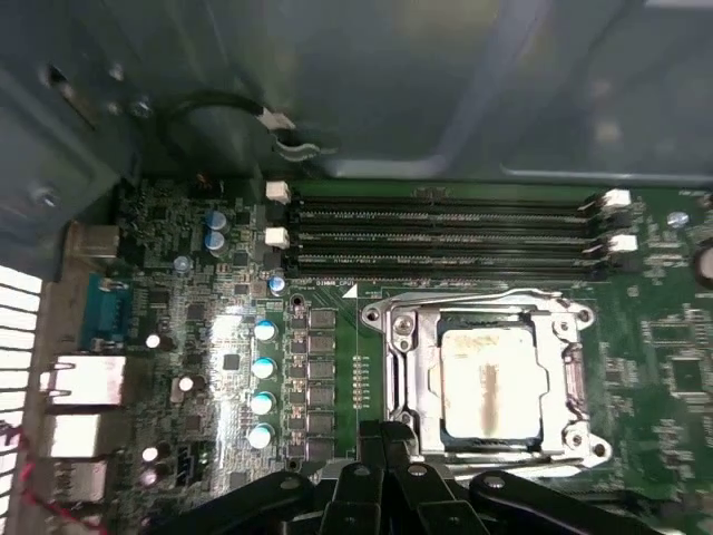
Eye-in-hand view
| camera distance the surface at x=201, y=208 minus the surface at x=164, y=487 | 1.1 in |
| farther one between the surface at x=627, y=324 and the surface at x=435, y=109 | the surface at x=627, y=324 |
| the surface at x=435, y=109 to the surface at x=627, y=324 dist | 5.1 in |
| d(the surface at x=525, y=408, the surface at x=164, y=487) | 5.7 in |
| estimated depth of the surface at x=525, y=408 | 7.0 in |
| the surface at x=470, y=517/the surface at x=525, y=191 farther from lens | the surface at x=525, y=191 |
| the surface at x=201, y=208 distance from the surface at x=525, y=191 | 5.9 in |
